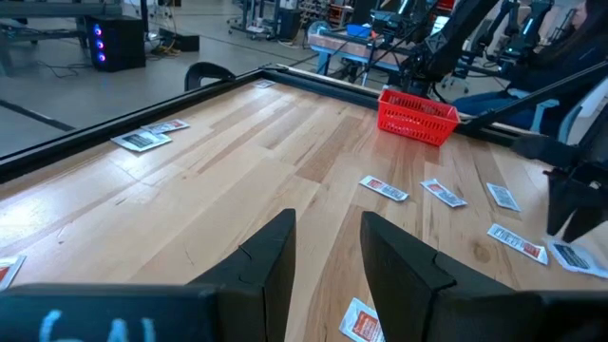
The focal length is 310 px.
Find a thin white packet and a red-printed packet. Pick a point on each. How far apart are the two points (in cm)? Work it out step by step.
Thin white packet: pixel (370, 181), depth ≈ 43.1 cm
Red-printed packet: pixel (535, 251), depth ≈ 36.0 cm
Difference across the image ≈ 19.8 cm
Depth difference = 43.1 - 36.0 = 7.1 cm
Distance = √(difference across the image² + depth difference²) = √(19.8² + 7.1²) = 21.0 cm
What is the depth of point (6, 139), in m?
1.678
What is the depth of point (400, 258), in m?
0.075
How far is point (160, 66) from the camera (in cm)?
320.7
